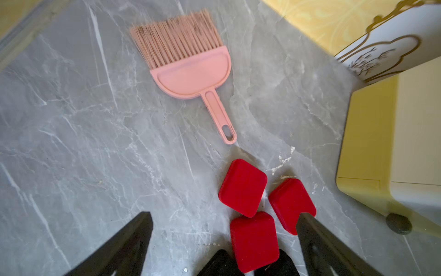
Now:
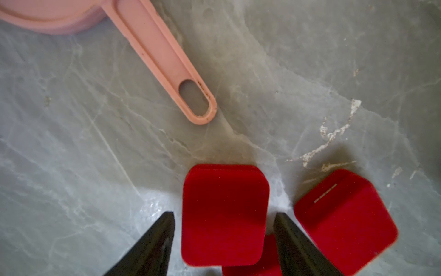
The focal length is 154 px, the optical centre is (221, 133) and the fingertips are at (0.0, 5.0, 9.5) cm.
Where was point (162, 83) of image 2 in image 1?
[217, 123]
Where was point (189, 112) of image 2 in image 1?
[225, 138]
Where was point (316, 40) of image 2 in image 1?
[275, 119]
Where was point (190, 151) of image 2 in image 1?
[221, 157]
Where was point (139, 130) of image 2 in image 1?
[200, 142]
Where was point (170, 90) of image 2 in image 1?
[219, 127]
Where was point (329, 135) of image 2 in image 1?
[283, 160]
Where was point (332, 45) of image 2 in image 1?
[281, 122]
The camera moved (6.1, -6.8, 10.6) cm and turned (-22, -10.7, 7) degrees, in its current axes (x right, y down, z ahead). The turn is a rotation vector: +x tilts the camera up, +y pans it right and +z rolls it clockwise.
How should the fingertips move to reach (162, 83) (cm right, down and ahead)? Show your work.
Same point in image 1: (217, 123)
Lens distortion: small
Corrected for the turn = (217, 123) rotated by (22, 10.7, -7) degrees = (242, 57)
Disparity in x = 242 - 162 = 80 px
Pixels from centre = 242 - 221 = 21 px
Depth = (focal length * move right - pixels from centre * move ahead) / disparity = (154 * 6.1 - 21 * 10.6) / 80 = (939.4 - 222.6) / 80 = 716.8 / 80 = 9.0 cm
Right of the camera ~ -3.4 cm
Down from the camera ~ -2.7 cm
From the fingertips = (right, down, depth) - fingertips = (-3.4, -2.7, 9.0) - (0.0, 5.0, 9.5) = (-3.4, -7.7, -0.5) cm
If I closed now, would that point be between the fingertips? no
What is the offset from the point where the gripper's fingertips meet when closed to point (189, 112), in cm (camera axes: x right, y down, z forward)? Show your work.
Same point in image 1: (225, 138)
Lens distortion: small
Corrected for the turn = (225, 138) rotated by (22, 10.7, -7) degrees = (253, 73)
Disparity in x = 253 - 189 = 64 px
Pixels from centre = 253 - 221 = 32 px
Depth = (focal length * move right - pixels from centre * move ahead) / disparity = (154 * 6.1 - 32 * 10.6) / 64 = (939.4 - 339.2) / 64 = 600.2 / 64 = 9.4 cm
Right of the camera = (x - centre x) * depth / focal length = (189 - 221) * 9.4 / 154 = -2.0 cm
Down from the camera = (y - centre y) * depth / focal length = (112 - 133) * 9.4 / 154 = -1.3 cm
From the fingertips = (right, down, depth) - fingertips = (-2.0, -1.3, 9.4) - (0.0, 5.0, 9.5) = (-2.0, -6.3, -0.1) cm
If I closed now, would that point be between the fingertips? no
